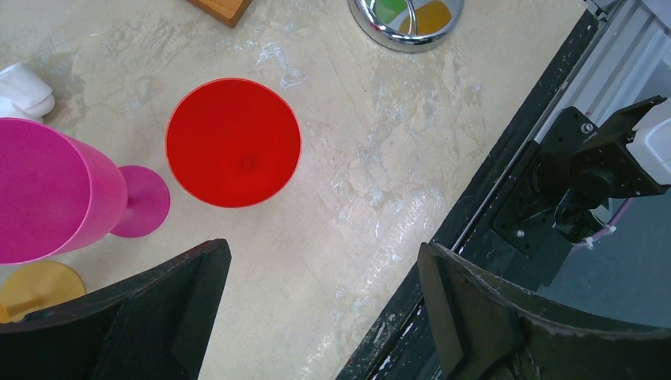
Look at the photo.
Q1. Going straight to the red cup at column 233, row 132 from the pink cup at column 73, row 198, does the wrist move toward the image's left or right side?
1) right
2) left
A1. 1

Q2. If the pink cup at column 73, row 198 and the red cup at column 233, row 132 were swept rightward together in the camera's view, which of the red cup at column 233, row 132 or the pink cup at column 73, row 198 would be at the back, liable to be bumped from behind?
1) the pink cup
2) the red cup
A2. 1

